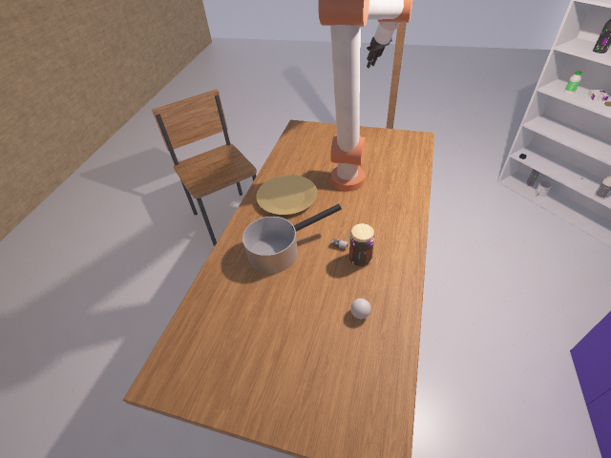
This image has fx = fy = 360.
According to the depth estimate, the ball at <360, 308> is 0.99 metres from the camera.
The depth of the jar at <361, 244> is 1.08 metres.
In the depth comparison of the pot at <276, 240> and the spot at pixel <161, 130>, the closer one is the pot at <276, 240>.
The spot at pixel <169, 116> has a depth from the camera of 2.20 metres.
